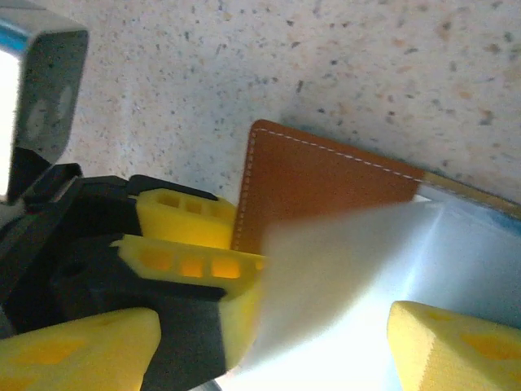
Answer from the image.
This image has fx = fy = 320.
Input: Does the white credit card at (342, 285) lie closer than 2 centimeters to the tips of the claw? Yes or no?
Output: no
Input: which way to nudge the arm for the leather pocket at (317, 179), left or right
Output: right
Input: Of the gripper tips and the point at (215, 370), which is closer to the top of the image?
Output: the gripper tips
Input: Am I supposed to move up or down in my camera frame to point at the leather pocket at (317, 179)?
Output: up
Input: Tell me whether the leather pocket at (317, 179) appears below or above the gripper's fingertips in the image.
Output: above
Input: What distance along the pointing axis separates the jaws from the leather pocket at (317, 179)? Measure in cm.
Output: 3.0 centimeters
